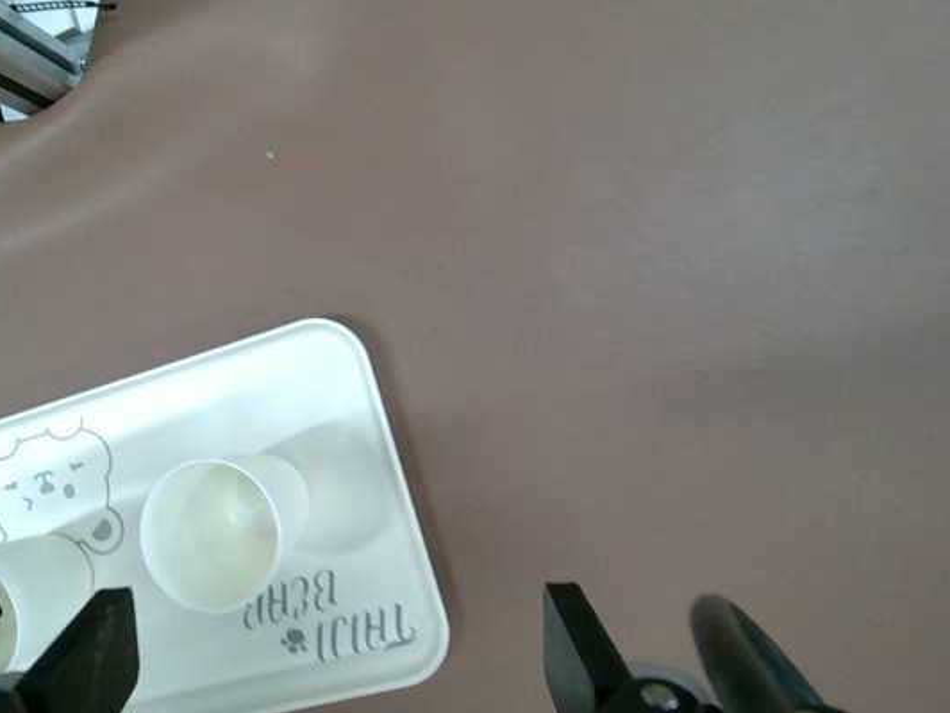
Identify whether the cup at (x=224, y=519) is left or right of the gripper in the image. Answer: left
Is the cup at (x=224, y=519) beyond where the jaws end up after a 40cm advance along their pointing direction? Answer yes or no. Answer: no
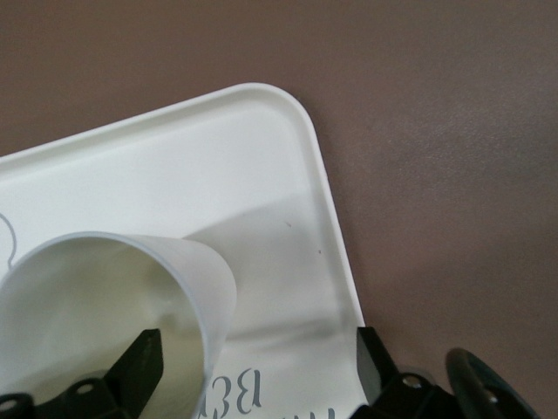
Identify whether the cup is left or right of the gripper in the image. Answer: left
